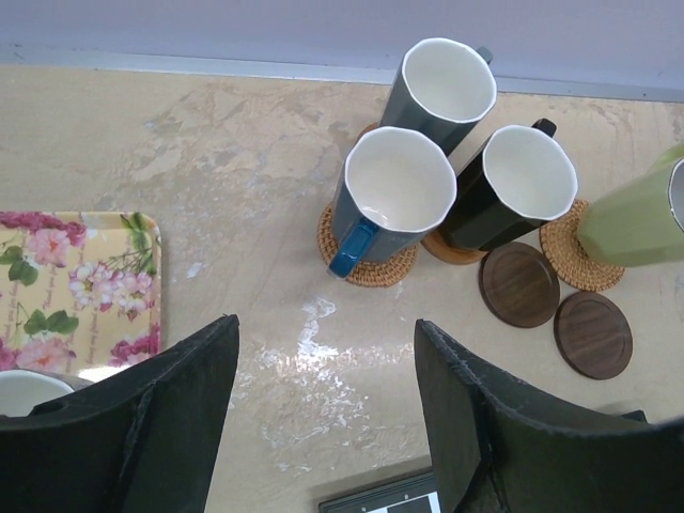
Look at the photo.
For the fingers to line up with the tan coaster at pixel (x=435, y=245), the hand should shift 9.5 centimetres right.
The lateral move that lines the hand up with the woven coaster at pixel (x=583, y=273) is 26.0 centimetres right.
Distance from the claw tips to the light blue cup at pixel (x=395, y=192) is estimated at 18.2 centimetres.
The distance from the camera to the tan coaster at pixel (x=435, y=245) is 41.3 centimetres.
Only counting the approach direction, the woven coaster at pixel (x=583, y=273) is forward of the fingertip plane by 20.2 centimetres.
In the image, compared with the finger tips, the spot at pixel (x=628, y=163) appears higher.
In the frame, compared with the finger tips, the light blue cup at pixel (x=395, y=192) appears higher.
